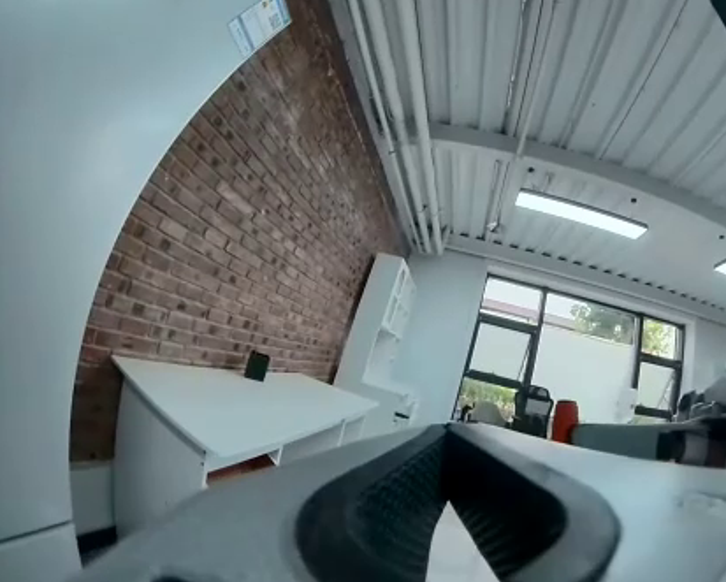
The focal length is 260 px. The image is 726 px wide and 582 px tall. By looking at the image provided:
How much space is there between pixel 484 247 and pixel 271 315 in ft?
9.718

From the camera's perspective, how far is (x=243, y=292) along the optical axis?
130.4cm

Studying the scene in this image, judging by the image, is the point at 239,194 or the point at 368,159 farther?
the point at 368,159

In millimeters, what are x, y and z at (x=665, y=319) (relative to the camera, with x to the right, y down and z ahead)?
(4758, 447, 2474)

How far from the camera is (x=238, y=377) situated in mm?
1218

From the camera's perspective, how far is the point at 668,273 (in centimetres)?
198.8

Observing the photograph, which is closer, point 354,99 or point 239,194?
point 239,194

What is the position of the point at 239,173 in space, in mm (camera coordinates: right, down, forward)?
(-543, -494, 1099)

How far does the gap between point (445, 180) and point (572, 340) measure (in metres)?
2.915

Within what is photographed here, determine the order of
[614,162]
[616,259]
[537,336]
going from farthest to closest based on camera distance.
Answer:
[537,336] > [616,259] > [614,162]

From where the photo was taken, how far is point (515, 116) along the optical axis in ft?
5.110

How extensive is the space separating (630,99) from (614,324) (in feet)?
11.190

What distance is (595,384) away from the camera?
8.923ft

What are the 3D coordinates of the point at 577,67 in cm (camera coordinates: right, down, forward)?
(118.7, -142.0, 97.8)

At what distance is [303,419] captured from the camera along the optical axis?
95.3 cm

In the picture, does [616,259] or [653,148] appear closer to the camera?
[653,148]

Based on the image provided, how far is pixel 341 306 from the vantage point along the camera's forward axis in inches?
90.25

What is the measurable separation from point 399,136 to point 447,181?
3.455ft

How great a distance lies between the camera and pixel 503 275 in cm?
349.3

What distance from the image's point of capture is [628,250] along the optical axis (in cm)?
211.1

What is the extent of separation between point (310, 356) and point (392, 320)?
94.0 cm

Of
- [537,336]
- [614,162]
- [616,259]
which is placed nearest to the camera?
[614,162]

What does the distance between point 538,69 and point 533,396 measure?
3.285 meters
